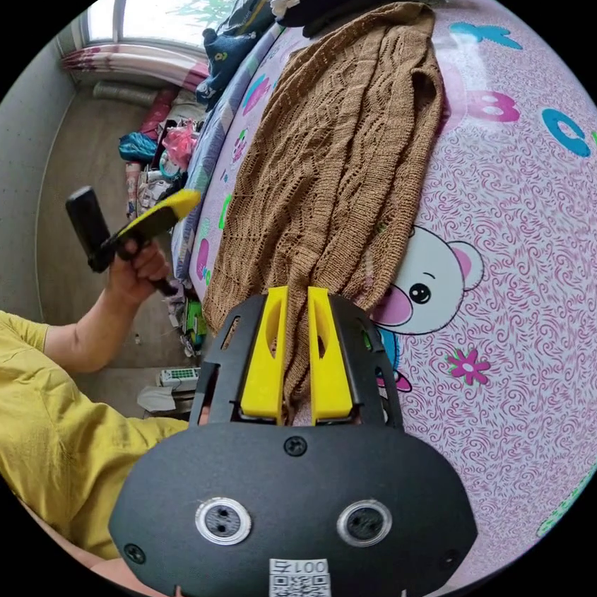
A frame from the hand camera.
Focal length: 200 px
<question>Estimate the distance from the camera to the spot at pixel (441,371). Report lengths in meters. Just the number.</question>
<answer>0.157</answer>
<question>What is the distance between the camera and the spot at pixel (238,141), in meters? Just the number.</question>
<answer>0.618</answer>
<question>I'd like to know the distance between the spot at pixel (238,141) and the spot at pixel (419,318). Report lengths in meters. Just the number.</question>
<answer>0.855</answer>
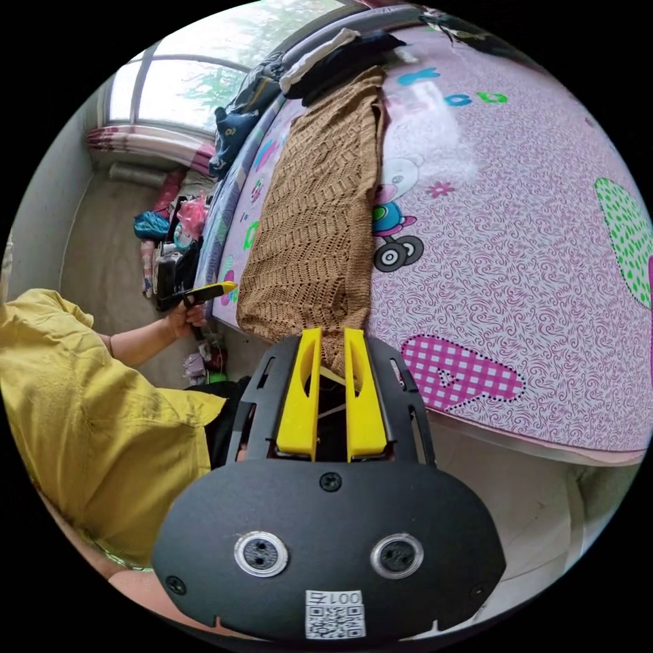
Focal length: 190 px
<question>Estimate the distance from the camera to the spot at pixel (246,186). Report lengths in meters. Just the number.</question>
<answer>0.876</answer>
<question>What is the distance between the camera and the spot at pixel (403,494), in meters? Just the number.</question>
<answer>0.039</answer>
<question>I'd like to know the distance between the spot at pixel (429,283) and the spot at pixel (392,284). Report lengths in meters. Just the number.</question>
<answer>0.053</answer>
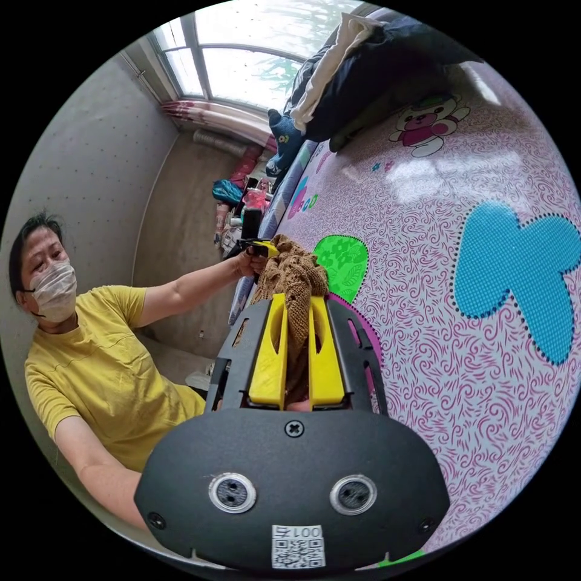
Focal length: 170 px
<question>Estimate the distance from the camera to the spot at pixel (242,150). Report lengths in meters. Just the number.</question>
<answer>2.389</answer>
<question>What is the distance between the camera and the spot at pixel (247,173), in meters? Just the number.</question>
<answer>2.459</answer>
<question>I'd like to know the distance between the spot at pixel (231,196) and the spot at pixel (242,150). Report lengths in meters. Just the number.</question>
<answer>1.039</answer>
